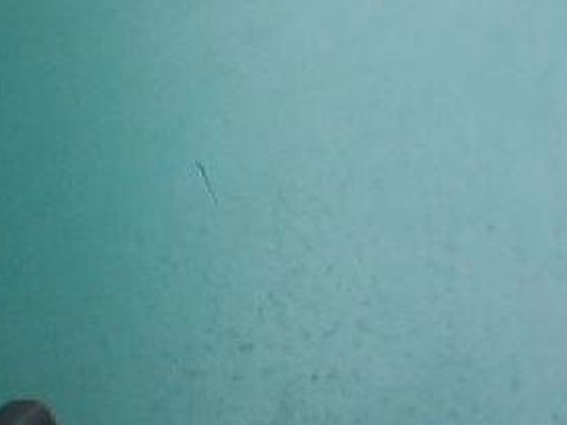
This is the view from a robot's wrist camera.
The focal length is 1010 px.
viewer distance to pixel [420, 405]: 33.6 centimeters
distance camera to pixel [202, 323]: 35.7 centimeters
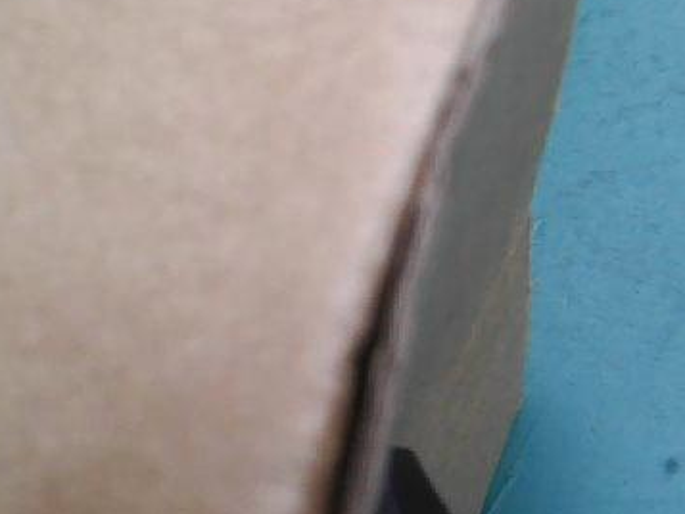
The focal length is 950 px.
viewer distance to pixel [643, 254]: 24.1 centimeters
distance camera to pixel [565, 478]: 22.7 centimeters
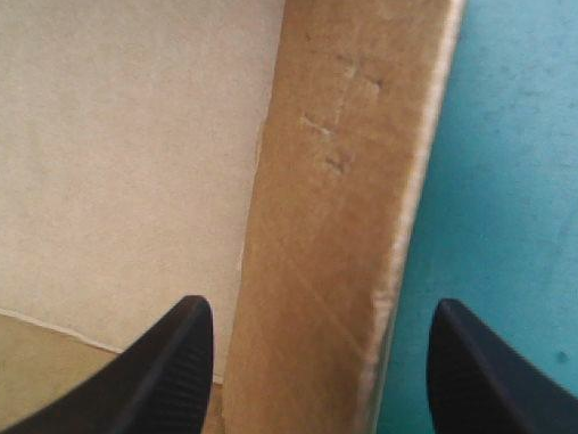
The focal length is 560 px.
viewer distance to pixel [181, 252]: 23.9 centimeters
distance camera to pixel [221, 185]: 22.9 centimeters
